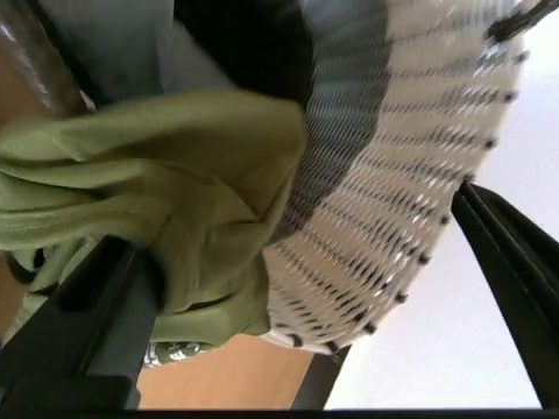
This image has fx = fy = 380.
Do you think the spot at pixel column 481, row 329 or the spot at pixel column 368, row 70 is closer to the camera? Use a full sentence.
Checking the spot at pixel column 481, row 329 against the spot at pixel column 368, row 70, the one with less depth is the spot at pixel column 368, row 70.
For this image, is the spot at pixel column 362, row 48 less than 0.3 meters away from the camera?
No
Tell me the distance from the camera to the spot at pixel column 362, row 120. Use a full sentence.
From the lens, the spot at pixel column 362, row 120 is about 0.392 meters away.
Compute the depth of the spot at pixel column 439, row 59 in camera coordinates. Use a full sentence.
The distance between the camera and the spot at pixel column 439, row 59 comes out to 0.324 meters.
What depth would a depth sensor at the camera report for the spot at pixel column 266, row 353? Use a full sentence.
In camera coordinates, the spot at pixel column 266, row 353 has a depth of 0.671 meters.
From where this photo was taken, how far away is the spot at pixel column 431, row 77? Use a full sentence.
The z-distance from the camera to the spot at pixel column 431, row 77 is 0.330 meters.
